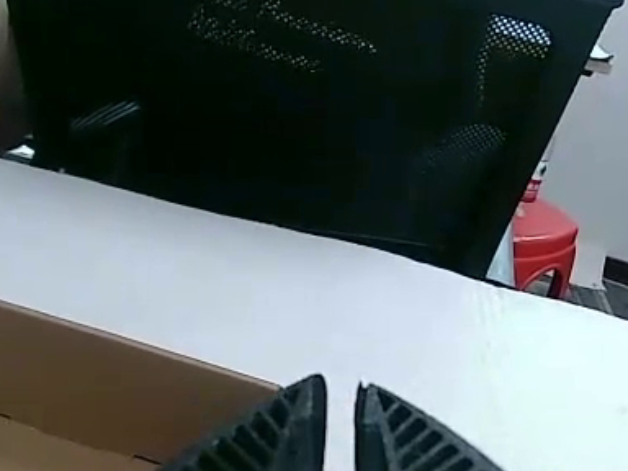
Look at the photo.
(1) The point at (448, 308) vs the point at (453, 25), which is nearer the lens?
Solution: point at (448, 308)
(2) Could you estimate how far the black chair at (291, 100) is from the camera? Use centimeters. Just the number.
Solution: 57.7
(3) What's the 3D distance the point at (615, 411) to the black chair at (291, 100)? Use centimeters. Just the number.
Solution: 33.2
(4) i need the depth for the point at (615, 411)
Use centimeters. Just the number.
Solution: 36.7
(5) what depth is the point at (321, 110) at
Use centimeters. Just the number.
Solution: 57.7
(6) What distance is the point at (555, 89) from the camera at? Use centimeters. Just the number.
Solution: 52.7
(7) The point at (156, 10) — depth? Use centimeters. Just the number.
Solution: 56.1
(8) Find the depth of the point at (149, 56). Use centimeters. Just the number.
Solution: 58.4
